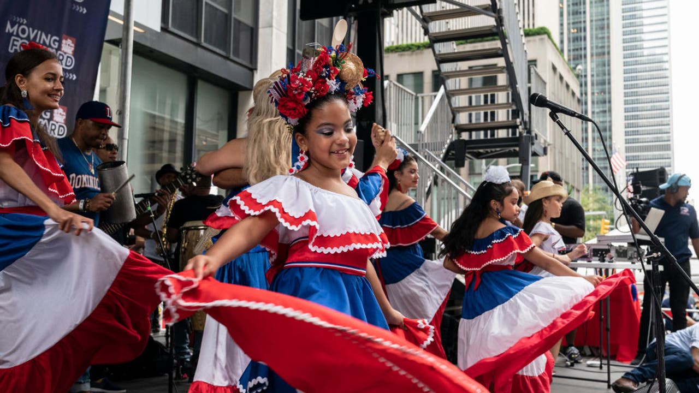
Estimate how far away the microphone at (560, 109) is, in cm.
379.1
